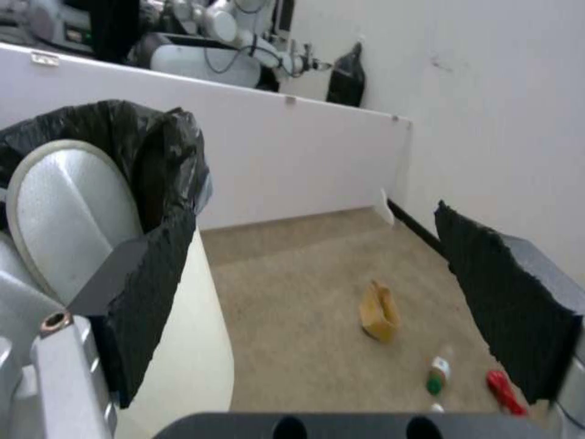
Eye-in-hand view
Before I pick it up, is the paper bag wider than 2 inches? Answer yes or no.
Yes
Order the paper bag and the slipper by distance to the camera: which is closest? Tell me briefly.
Going with the slipper.
